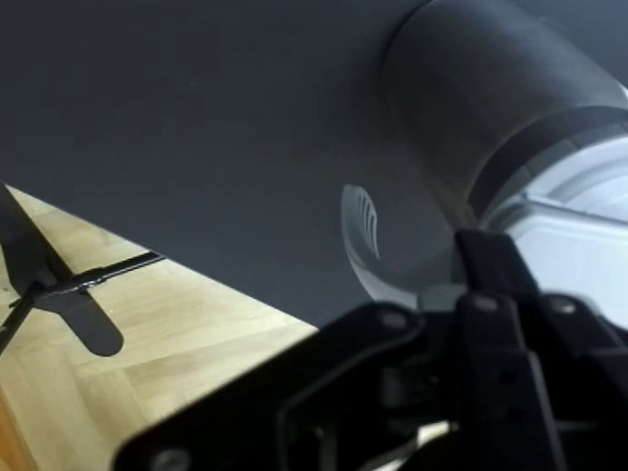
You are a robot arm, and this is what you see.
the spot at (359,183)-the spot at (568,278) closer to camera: The spot at (568,278)
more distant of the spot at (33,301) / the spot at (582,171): The spot at (33,301)
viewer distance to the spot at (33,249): 1247 millimetres
